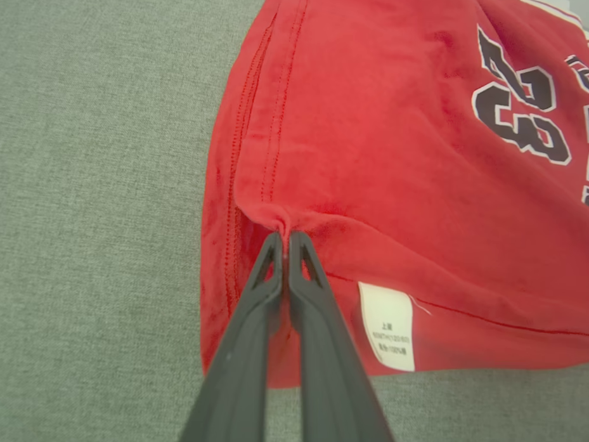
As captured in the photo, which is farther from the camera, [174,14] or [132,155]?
[174,14]

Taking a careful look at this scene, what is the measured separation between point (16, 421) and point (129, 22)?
0.732 feet

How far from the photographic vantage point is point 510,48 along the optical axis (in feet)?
0.799

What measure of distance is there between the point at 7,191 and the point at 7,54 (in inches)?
3.55

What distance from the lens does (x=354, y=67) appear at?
198 mm

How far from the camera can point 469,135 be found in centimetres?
19.7

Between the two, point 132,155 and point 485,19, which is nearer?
point 132,155

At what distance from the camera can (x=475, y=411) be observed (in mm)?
149

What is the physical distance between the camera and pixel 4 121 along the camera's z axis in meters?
0.147

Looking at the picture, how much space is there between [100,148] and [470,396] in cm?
22.6

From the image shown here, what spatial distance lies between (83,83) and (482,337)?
0.254 meters

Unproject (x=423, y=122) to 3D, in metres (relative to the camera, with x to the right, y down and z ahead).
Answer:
(0.080, -0.062, 0.194)

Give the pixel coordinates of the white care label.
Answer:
[388,325]

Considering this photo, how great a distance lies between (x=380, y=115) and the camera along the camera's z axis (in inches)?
7.39

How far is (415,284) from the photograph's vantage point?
15.2 centimetres

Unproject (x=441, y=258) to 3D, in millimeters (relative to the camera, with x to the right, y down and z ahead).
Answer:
(80, 20, 168)

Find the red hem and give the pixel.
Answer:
(269, 214)

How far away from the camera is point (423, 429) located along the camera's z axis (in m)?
0.142

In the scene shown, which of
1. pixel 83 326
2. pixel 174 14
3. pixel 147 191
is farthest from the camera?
pixel 174 14
